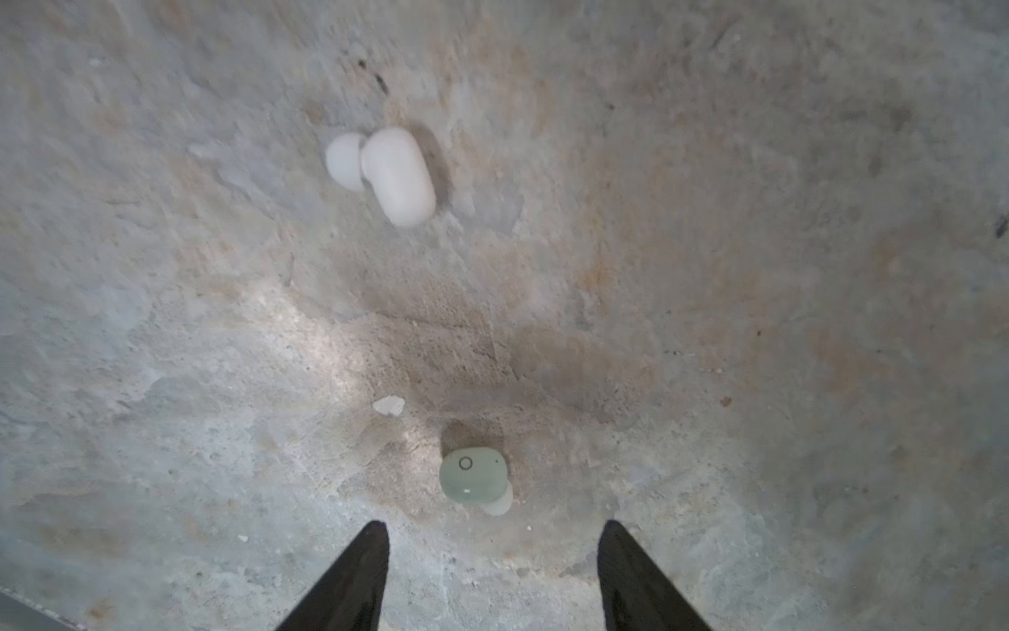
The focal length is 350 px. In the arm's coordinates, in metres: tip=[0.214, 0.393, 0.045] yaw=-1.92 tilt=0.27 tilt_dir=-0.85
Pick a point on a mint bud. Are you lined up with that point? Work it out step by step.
Mint bud: at (473, 477)
Where the gripper would land: (482, 481)
Gap right in the picture ~ -0.003 m
Gap up in the picture ~ 0.001 m
Picture right, in the arm's axes = (cos(yaw), sin(yaw)) = (cos(-1.92), sin(-1.92)) = (-0.342, -0.940)
Picture up, in the arm's axes = (-sin(yaw), cos(yaw)) = (0.940, -0.342)
Move = gap right * picture right + gap up * picture up = -0.003 * (-0.342, -0.940) + 0.001 * (0.940, -0.342) = (0.002, 0.002) m
New position = tip + move = (0.214, 0.393) + (0.002, 0.002) = (0.216, 0.395) m
Length of the move = sqrt(0.002**2 + 0.002**2) = 0.003 m
Lined up (within 0.02 m)? 0.003 < 0.02, so yes
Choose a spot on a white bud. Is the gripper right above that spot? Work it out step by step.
White bud: at (395, 174)
Where the gripper would land: (482, 481)
Gap right in the picture ~ -0.022 m
Gap up in the picture ~ 0.087 m
Picture right, in the arm's axes = (cos(yaw), sin(yaw)) = (cos(-1.92), sin(-1.92)) = (-0.342, -0.940)
Picture up, in the arm's axes = (-sin(yaw), cos(yaw)) = (0.940, -0.342)
Move = gap right * picture right + gap up * picture up = -0.022 * (-0.342, -0.940) + 0.087 * (0.940, -0.342) = (0.089, -0.009) m
New position = tip + move = (0.214, 0.393) + (0.089, -0.009) = (0.303, 0.384) m
Length of the move = sqrt(0.089**2 + (-0.009)**2) = 0.089 m
Lined up (within 0.02 m)? 0.089 >= 0.02, so no
